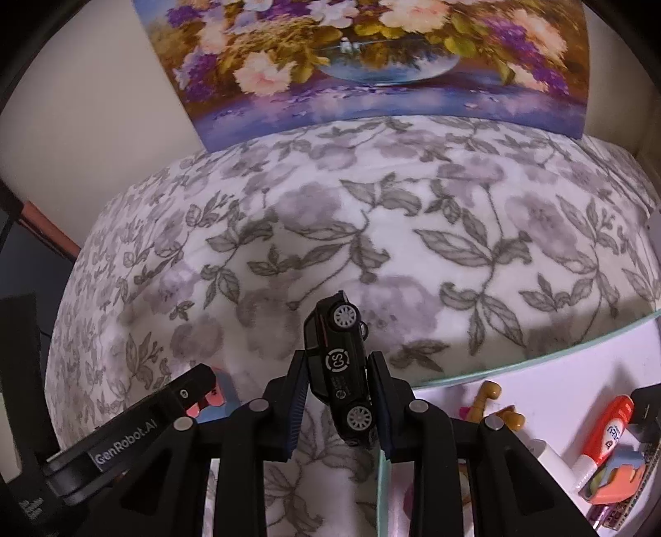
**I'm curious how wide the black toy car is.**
2.3 cm

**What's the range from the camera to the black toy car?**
10.6 cm

